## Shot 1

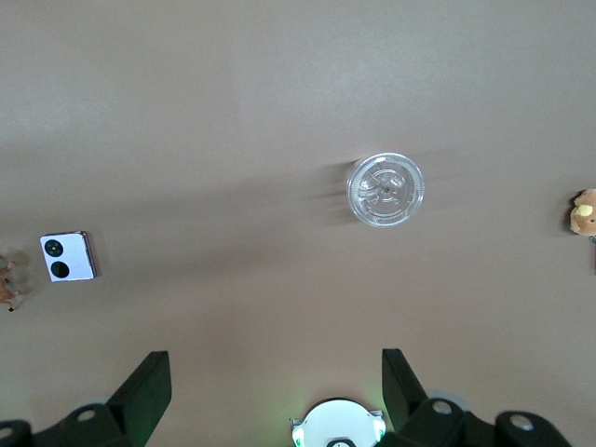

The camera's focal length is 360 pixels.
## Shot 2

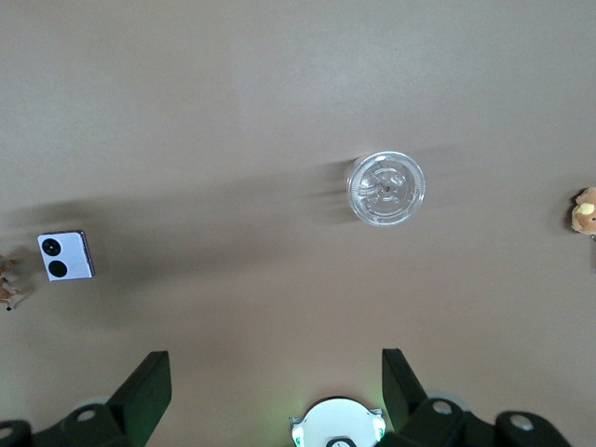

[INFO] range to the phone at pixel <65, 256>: 61.1 cm.
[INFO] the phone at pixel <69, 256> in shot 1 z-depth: 61.5 cm.
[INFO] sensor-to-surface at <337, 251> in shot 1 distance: 63.2 cm.
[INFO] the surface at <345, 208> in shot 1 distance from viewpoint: 61.2 cm.
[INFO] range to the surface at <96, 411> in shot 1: 10.6 cm.
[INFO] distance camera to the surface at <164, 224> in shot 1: 61.9 cm.
